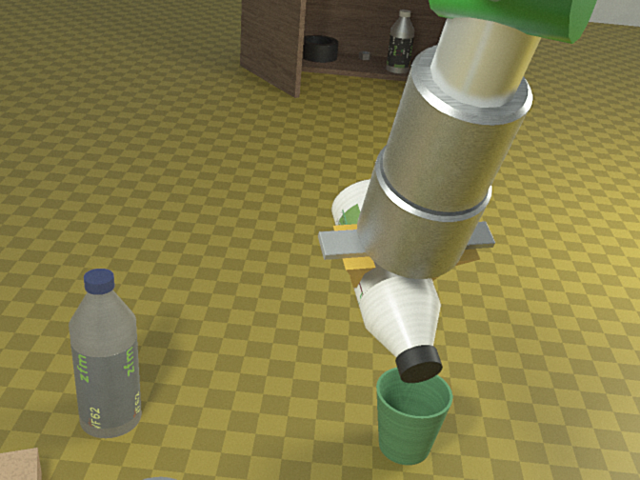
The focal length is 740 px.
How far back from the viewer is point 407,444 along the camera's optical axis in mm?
803

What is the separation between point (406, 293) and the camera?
510mm

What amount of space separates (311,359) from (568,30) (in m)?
0.699

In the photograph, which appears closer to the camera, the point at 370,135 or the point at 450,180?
the point at 450,180

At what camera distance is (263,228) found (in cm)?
126.5

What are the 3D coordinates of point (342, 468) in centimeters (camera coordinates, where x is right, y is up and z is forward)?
(2.5, -25.2, 81.5)

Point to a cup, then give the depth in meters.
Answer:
(406,430), 0.789 meters

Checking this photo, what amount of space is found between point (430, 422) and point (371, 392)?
15.2 centimetres

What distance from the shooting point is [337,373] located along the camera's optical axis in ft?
3.122

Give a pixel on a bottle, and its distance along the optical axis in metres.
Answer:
(105, 359), 0.770 metres

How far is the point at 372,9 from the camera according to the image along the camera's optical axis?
2110mm

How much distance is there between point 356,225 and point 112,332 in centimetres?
35.9

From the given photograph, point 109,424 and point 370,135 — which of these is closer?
point 109,424

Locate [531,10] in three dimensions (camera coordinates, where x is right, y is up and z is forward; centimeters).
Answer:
(9.5, 10.3, 33.1)

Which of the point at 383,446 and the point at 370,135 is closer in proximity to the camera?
the point at 383,446

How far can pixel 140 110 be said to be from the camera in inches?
66.68

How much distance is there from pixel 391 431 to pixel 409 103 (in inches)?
19.19

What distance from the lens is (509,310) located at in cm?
110.9

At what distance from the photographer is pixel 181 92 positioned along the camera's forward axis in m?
1.814
